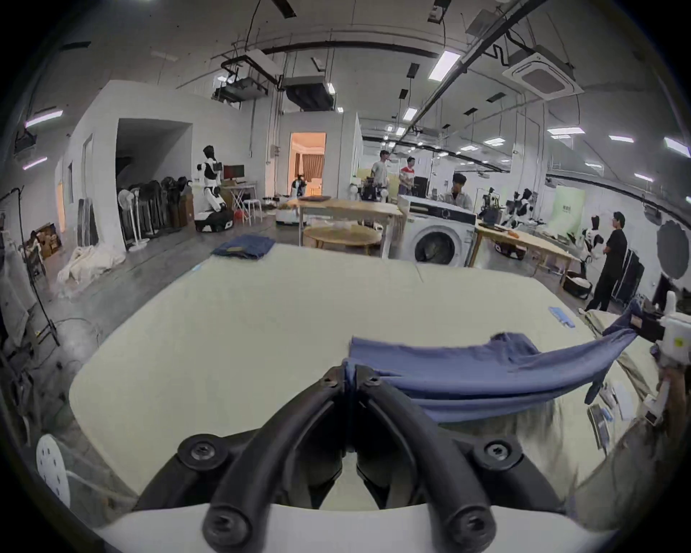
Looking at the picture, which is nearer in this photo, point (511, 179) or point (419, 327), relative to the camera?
point (419, 327)

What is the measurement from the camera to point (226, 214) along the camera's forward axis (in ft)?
10.437

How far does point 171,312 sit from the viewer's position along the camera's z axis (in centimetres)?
48.5

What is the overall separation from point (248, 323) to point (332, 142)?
6.473 meters

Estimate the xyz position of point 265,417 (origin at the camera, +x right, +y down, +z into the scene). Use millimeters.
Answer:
(-149, 259, 303)

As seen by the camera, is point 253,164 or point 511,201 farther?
point 253,164

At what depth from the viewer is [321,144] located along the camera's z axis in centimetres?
577.8

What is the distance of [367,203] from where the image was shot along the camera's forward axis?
182.9 centimetres

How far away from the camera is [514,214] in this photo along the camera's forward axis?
3.527m

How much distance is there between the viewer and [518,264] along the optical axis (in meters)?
3.455

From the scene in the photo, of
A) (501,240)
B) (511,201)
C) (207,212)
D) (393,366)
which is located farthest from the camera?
(511,201)

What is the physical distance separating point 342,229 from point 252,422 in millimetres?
1931

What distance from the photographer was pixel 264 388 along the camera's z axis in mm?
357

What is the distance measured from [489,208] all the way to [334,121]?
548.7cm

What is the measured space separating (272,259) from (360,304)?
18.97 inches

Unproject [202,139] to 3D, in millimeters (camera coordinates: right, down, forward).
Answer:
(-3345, -3212, 3274)

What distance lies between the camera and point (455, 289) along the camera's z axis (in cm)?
82.6

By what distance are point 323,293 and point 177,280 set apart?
0.590m

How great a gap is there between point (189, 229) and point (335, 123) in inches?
197.61

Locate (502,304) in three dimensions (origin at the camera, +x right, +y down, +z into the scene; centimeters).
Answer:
(69.4, 12.1, 73.4)

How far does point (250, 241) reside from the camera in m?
0.972

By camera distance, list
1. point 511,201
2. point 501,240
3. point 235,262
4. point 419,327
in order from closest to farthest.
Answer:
1. point 419,327
2. point 235,262
3. point 501,240
4. point 511,201

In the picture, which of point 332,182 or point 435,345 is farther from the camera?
point 332,182
